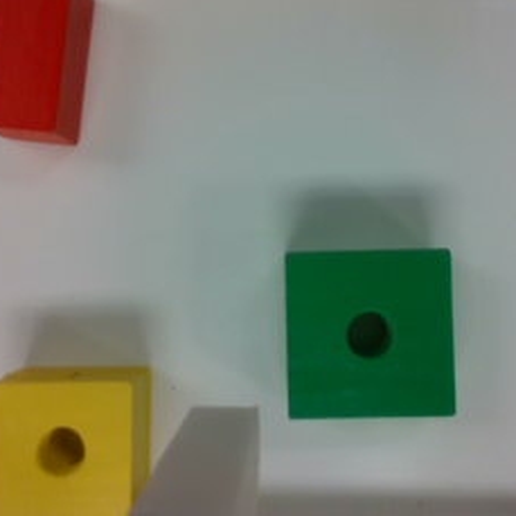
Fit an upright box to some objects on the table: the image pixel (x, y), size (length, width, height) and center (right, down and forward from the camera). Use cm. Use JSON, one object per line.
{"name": "green cube", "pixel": [370, 334], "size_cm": [5.9, 5.9, 3.0], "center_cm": [4.0, 2.7, 25.9]}

